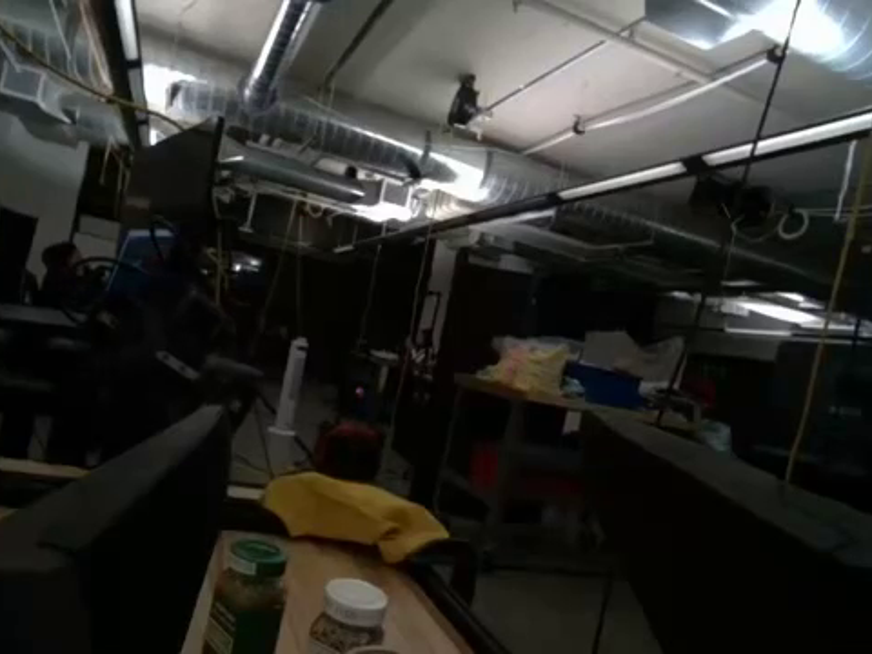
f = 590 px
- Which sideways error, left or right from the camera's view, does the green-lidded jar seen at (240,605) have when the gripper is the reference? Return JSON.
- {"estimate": "left"}
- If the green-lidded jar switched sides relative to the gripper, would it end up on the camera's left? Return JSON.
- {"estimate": "no"}
